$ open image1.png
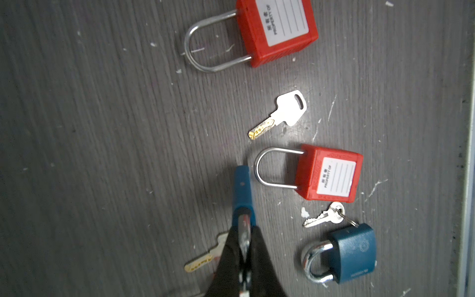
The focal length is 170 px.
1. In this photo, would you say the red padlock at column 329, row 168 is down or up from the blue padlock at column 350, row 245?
Up.
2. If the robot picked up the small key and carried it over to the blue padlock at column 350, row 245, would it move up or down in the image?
Down.
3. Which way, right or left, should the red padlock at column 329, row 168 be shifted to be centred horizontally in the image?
Left.
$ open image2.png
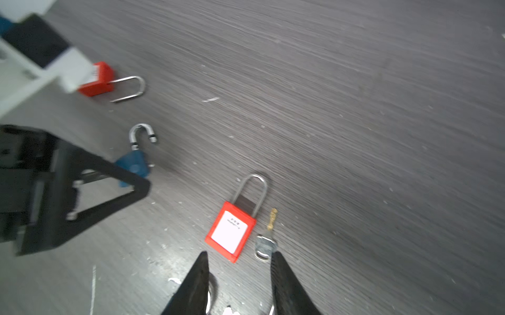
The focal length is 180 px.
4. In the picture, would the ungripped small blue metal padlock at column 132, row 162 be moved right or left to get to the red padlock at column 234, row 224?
Right.
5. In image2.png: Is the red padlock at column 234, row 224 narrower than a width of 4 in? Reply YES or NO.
YES.
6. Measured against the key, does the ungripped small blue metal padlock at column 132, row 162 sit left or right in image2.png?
Left.
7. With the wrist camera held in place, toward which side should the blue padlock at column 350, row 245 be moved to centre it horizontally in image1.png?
Left.
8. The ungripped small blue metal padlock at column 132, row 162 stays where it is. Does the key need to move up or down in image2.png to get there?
Up.
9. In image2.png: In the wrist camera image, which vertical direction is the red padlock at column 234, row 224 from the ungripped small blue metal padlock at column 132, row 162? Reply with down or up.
Down.
